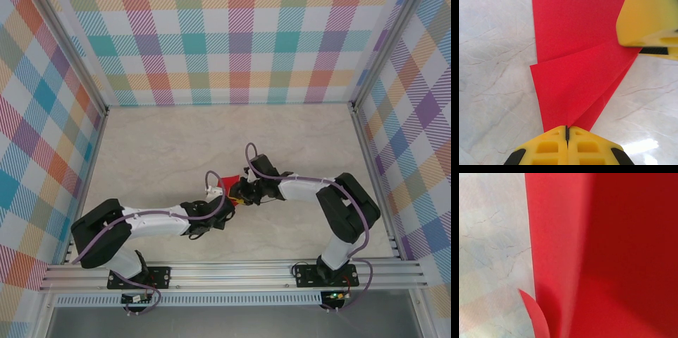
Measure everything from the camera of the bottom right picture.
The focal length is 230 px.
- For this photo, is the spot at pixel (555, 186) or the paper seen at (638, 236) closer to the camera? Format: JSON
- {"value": "paper seen at (638, 236)"}
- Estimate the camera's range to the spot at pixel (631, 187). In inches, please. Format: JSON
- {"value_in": 3.3}
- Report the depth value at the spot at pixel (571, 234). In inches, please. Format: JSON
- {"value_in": 4.4}
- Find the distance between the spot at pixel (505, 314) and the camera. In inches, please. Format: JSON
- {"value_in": 8.4}
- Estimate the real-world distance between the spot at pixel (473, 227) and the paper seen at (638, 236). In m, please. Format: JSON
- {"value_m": 0.158}
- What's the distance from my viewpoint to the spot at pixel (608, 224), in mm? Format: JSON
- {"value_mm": 94}
